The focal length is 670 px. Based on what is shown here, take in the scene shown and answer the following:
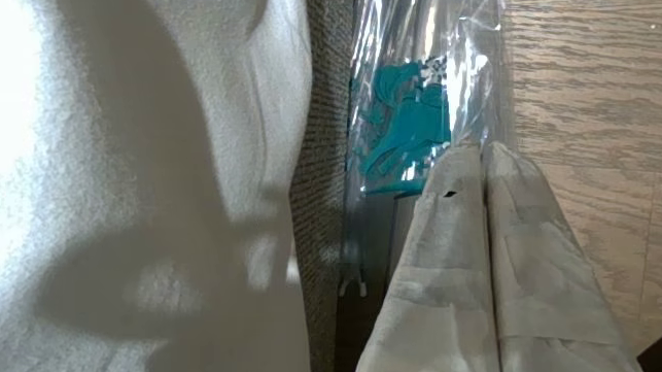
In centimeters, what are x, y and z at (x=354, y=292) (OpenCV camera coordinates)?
(1.8, 7.9, 49.3)

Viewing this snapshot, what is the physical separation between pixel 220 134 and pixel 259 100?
1.18 inches

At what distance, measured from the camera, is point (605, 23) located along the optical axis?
539 mm

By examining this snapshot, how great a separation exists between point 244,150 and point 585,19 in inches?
17.47

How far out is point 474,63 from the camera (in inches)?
19.79

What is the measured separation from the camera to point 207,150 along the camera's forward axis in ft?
0.58

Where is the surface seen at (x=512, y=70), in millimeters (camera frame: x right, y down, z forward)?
(154, -97, 555)

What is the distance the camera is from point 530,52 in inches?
21.69

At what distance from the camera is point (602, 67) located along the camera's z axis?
0.54m

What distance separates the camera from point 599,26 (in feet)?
1.77

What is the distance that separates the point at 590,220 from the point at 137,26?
491mm

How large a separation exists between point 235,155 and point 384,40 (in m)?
0.34

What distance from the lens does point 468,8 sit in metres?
0.51

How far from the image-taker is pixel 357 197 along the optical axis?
19.39 inches

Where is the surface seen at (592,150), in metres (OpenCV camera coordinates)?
(0.224, -0.030, 0.551)

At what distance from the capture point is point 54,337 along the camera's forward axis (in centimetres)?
10.9
